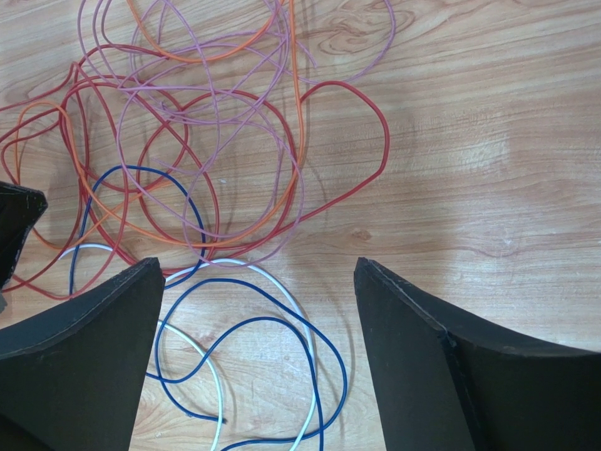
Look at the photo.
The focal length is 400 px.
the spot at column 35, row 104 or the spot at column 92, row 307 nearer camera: spot at column 92, row 307
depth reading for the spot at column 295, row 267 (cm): 21.4
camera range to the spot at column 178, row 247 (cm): 23.3
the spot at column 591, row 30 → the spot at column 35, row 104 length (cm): 31.3
